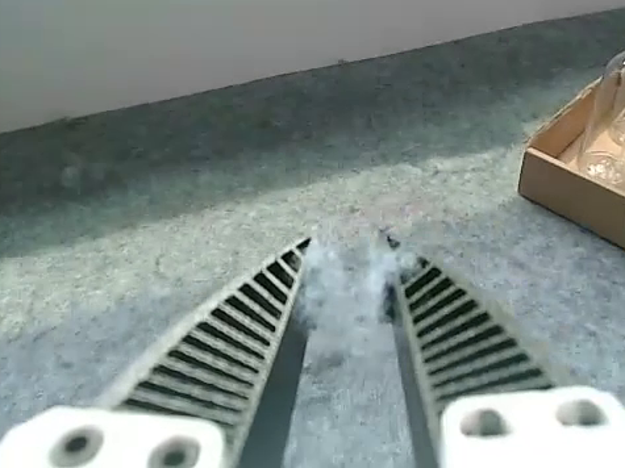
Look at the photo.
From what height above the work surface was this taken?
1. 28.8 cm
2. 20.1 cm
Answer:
1
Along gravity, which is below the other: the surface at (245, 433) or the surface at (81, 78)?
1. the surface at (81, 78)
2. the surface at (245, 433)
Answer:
1
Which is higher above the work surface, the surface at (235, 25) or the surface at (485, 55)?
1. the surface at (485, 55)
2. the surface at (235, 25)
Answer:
2
